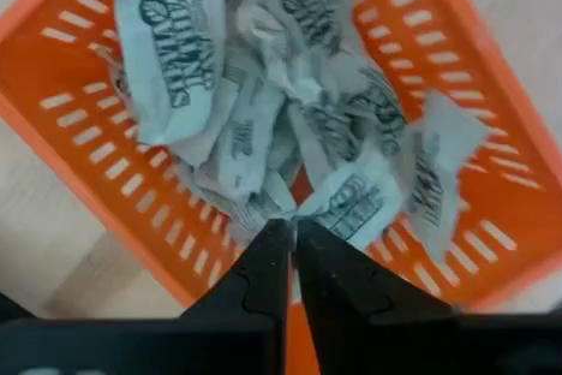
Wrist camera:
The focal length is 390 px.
The distance from the fingertips to the orange basket seen at [530, 224] is 7.6 centimeters.
